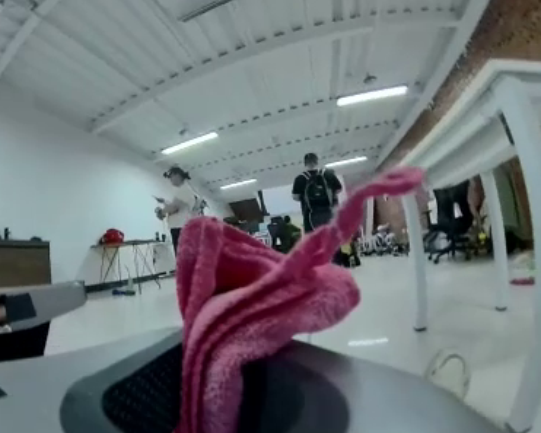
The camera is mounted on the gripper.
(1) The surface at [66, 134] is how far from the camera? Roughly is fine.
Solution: About 231 centimeters
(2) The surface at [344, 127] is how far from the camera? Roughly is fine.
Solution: About 508 centimeters
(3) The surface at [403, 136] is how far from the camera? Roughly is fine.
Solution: About 481 centimeters
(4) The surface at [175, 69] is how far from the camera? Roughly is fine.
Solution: About 243 centimeters
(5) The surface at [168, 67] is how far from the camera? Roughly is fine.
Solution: About 235 centimeters
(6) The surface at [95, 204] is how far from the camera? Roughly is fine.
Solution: About 278 centimeters
